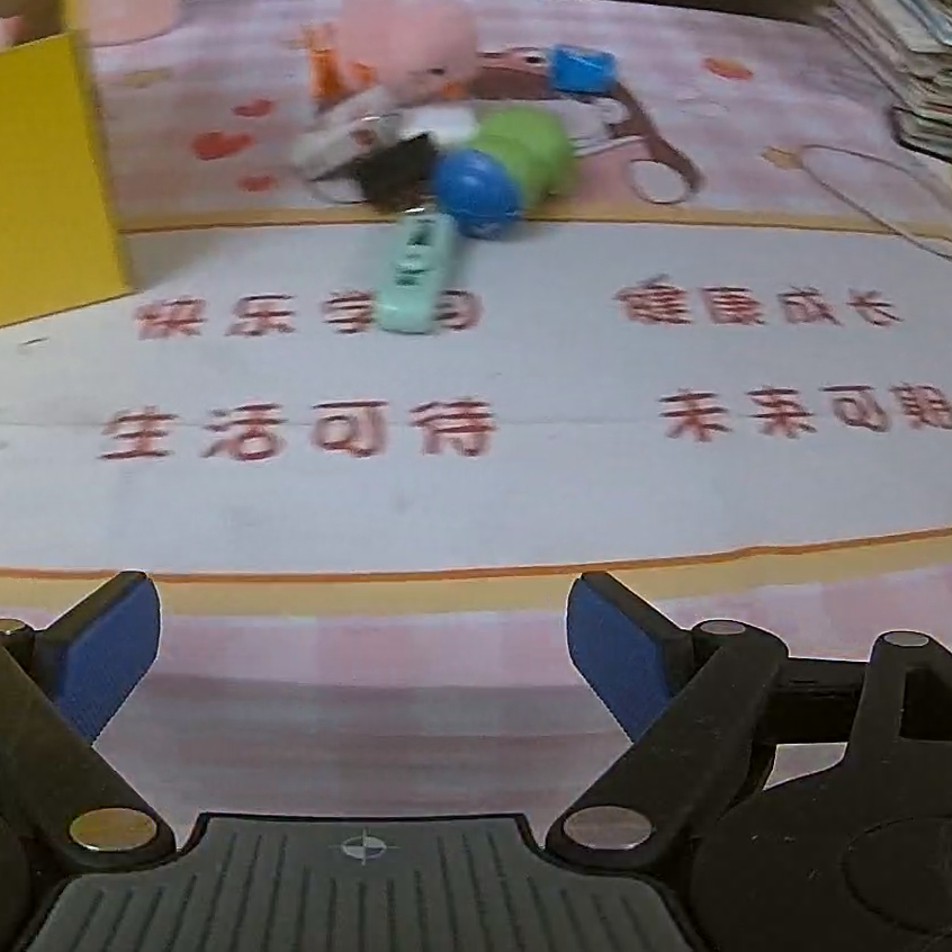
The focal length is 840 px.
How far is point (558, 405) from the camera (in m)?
0.287
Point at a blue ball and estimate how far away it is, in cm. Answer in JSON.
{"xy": [476, 191], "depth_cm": 34.2}
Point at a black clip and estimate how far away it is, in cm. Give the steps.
Position in the image: (389, 167)
Endpoints: (359, 190), (437, 163)
Size in pixels = √((437 − 359)² + (190 − 163)²) = 83 px
Actual size ≈ 3.7 cm
Distance = focal length × actual size ÷ size in pixels = 840 × 3.7 ÷ 83 = 37.4 cm
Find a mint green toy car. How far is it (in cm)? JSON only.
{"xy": [418, 274], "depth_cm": 31.9}
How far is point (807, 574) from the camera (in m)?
0.231
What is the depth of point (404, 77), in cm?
38.0
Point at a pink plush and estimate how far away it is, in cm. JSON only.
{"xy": [406, 43], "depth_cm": 37.5}
